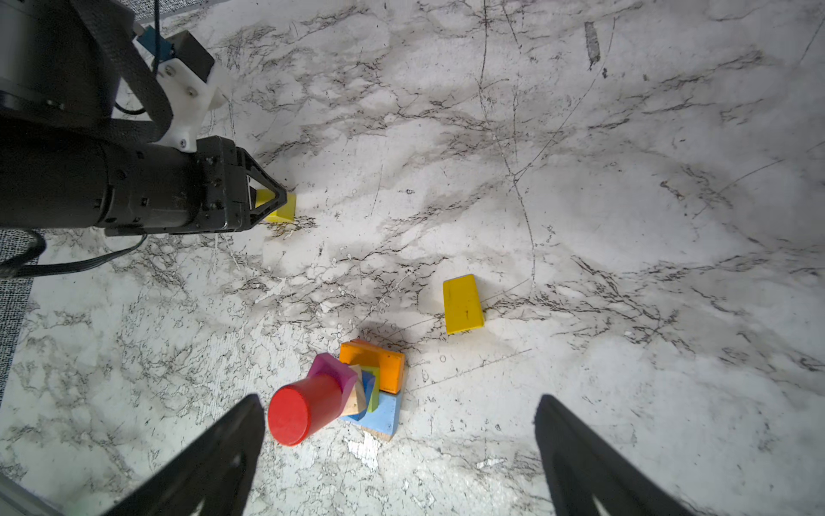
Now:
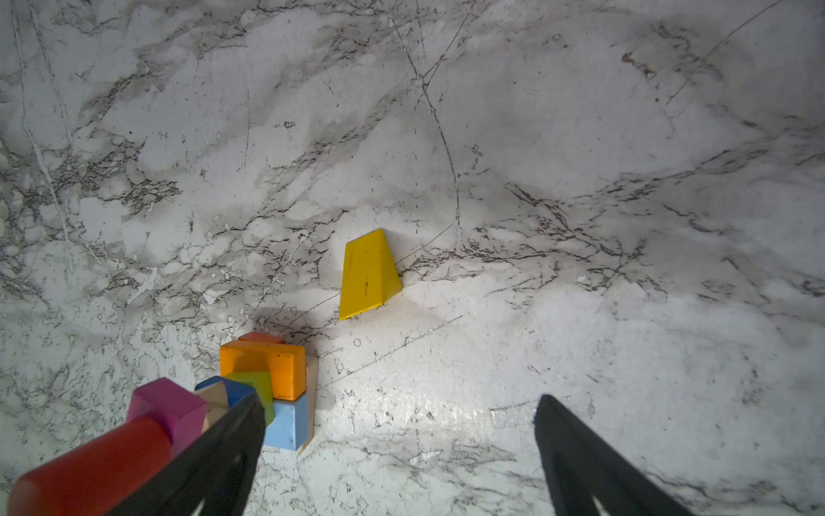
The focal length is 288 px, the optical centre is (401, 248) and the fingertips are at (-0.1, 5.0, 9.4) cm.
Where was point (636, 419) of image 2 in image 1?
[671, 452]
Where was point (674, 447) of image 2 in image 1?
[703, 481]
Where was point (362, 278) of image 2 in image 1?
[462, 307]
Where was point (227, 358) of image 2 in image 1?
[346, 353]
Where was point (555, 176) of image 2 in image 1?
[609, 256]
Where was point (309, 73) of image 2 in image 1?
[429, 160]
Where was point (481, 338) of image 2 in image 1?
[546, 368]
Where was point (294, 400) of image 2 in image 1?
[395, 393]
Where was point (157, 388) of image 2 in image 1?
[329, 358]
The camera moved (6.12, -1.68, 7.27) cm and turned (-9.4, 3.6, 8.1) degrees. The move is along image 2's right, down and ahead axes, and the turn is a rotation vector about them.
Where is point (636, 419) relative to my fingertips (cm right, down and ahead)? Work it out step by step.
Match in image 1: (671, 452)
Lens distortion: small
With the camera's turn undone = (671, 452) rotated by (9.4, -3.6, -8.1) degrees = (638, 347)
Disparity in y = 347 - 419 = -72 px
Pixels from centre = 347 - 248 = 99 px
Depth = (focal length * move down - pixels from centre * move ahead) / disparity = (288 * (-1.68) - 99 * 7.27) / (-72) = (-483.84 - 719.73) / (-72) = -1203.57 / (-72) = 16.7 cm
Right of the camera ≈ 13.7 cm
Down from the camera ≈ 9.3 cm
Offset = (right, down, depth) - fingertips = (13.7, 9.3, 16.7) - (-0.1, 5.0, 9.4) = (13.8, 4.3, 7.3) cm
Would closing now pinch that exact spot? no
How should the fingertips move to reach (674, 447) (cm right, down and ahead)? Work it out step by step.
Match in image 1: (703, 481)
Lens distortion: small
With the camera's turn undone = (703, 481) rotated by (9.4, -3.6, -8.1) degrees = (664, 366)
Disparity in y = 366 - 447 = -81 px
Pixels from centre = 366 - 248 = 118 px
Depth = (focal length * move down - pixels from centre * move ahead) / disparity = (288 * (-1.68) - 118 * 7.27) / (-81) = (-483.84 - 857.86) / (-81) = -1341.7 / (-81) = 16.6 cm
Right of the camera ≈ 15.8 cm
Down from the camera ≈ 10.8 cm
Offset = (right, down, depth) - fingertips = (15.8, 10.8, 16.6) - (-0.1, 5.0, 9.4) = (15.9, 5.8, 7.2) cm
Would closing now pinch that exact spot? no
